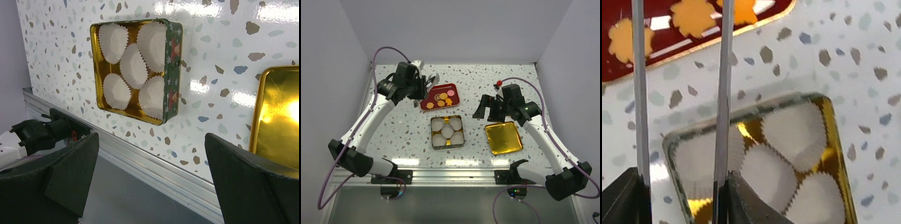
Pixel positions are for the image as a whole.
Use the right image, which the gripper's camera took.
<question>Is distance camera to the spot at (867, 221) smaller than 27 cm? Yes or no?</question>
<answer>no</answer>
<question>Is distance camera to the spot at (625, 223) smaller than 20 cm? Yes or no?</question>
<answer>yes</answer>
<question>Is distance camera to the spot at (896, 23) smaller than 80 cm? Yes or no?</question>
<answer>yes</answer>
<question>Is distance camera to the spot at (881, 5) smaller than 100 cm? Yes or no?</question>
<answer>yes</answer>
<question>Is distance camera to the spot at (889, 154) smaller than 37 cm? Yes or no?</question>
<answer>no</answer>
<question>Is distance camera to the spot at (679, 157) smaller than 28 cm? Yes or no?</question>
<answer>no</answer>
